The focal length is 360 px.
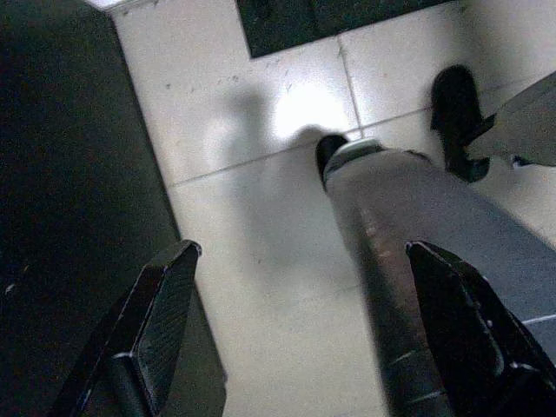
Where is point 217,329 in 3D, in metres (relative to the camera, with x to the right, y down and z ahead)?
(-0.127, 0.245, 0.710)

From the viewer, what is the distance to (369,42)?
57.2 cm

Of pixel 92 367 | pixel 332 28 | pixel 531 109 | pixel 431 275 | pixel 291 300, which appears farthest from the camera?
pixel 291 300

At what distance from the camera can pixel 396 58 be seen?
1.893 ft

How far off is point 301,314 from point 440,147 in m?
0.40

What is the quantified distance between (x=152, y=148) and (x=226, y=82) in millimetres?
174

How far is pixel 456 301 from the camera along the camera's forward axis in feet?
0.27

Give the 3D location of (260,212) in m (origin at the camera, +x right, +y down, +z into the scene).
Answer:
(-0.038, 0.009, 0.647)

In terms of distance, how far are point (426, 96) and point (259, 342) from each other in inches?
21.74

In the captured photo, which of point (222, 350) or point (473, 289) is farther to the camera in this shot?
point (222, 350)

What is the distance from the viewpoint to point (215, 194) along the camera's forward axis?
641 millimetres

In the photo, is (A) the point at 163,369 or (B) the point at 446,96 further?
(B) the point at 446,96

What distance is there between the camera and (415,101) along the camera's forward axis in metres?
0.59

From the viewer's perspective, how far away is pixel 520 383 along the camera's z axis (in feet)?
0.21

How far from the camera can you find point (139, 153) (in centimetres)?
56.6

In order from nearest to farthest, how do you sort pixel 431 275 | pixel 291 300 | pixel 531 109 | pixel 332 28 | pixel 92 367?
pixel 92 367
pixel 431 275
pixel 531 109
pixel 332 28
pixel 291 300

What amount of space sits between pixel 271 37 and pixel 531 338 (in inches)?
22.95

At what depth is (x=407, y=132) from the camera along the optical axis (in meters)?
0.60

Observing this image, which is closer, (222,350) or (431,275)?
(431,275)

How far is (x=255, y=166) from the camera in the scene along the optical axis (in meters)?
0.63

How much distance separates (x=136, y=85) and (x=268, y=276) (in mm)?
413

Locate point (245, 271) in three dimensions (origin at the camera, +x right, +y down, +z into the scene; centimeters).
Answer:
(-6.8, 12.2, 67.5)

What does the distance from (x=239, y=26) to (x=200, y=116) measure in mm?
159
